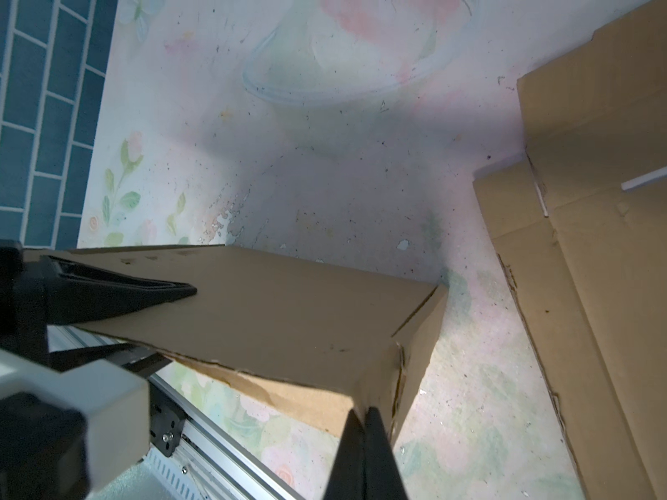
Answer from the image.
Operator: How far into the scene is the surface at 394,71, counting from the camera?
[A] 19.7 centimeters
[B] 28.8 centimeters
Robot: [B]
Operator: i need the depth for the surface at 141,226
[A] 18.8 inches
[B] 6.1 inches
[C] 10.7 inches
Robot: [A]
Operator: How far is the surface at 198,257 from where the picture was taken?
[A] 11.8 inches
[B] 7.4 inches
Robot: [A]
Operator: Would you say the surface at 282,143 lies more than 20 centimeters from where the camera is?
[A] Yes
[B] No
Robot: [A]
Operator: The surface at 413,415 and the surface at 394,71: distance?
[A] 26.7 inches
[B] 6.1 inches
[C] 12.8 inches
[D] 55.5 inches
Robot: [C]
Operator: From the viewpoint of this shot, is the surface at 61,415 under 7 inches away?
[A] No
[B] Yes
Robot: [B]
